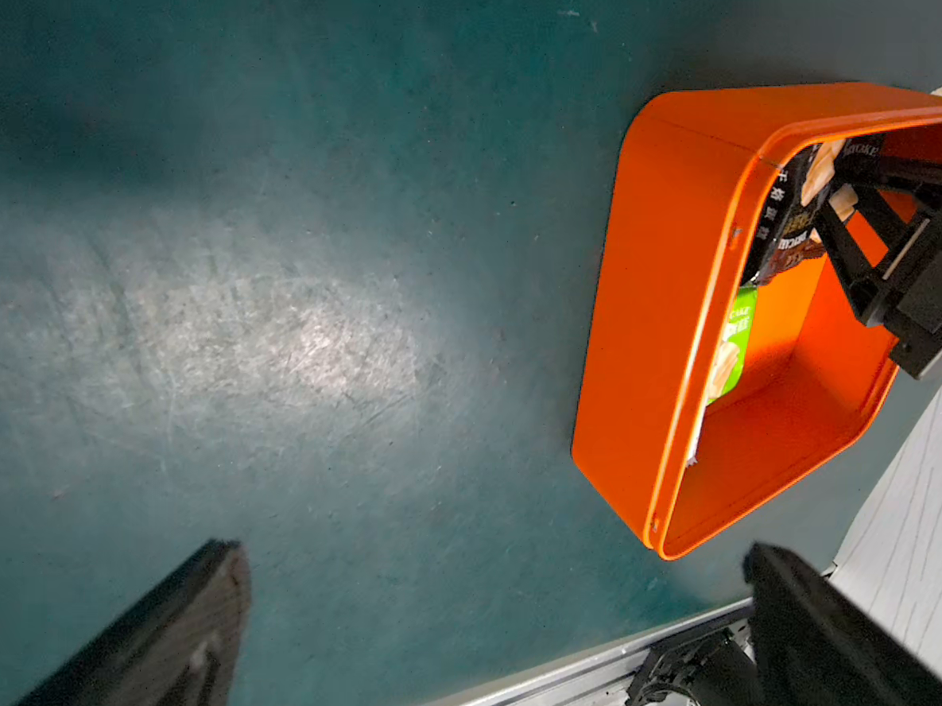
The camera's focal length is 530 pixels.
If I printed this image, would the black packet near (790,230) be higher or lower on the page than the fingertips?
Higher.
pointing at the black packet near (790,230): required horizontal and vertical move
Right 126 mm; up 2 mm.
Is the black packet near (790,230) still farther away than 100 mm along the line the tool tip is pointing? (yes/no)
Yes.
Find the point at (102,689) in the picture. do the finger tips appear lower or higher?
Higher.
